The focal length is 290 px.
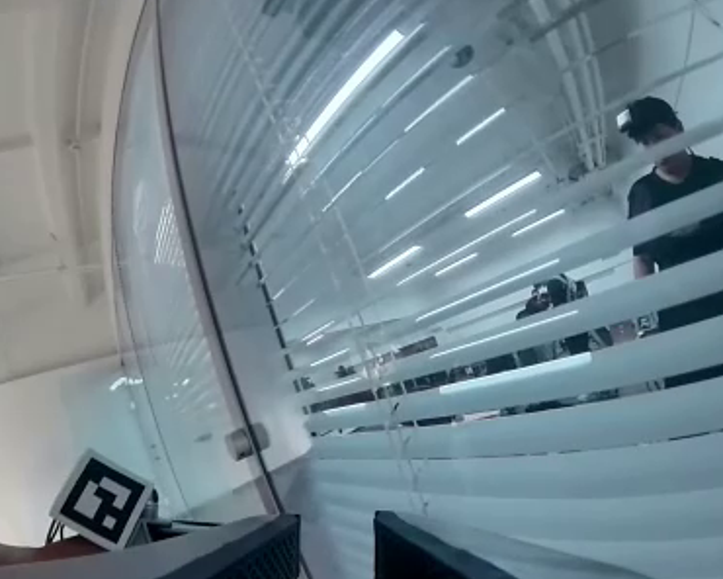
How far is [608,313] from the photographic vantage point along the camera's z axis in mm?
97

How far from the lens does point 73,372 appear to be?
172.3cm

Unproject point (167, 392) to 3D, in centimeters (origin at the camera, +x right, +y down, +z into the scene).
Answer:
(-49.2, 23.7, 62.0)

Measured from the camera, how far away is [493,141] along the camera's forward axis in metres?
0.13

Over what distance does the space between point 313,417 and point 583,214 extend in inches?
8.92

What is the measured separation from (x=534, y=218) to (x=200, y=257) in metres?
0.31

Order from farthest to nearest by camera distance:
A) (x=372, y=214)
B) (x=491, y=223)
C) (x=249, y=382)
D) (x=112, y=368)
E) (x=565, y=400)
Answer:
(x=112, y=368) > (x=249, y=382) > (x=372, y=214) > (x=491, y=223) > (x=565, y=400)

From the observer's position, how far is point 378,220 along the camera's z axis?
6.88 inches

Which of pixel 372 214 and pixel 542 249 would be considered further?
pixel 372 214

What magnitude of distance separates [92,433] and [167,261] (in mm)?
2486

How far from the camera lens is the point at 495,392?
5.06 inches

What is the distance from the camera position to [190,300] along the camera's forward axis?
333 mm

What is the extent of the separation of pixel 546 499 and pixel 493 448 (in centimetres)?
3.7

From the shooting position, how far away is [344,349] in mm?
199

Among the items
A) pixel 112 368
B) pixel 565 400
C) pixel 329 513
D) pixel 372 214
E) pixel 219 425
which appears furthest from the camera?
pixel 112 368

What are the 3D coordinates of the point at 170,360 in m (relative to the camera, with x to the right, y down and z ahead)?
(-0.390, 0.129, 0.522)

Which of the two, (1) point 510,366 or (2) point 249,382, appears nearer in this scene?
(1) point 510,366

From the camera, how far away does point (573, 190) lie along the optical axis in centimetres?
10.6

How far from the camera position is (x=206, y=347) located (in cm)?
30.6

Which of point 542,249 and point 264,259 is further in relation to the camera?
point 264,259

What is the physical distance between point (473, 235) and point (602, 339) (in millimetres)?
70

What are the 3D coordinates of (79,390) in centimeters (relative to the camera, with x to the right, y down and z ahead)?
(-230.2, 67.3, 170.5)

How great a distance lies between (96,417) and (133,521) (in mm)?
2634
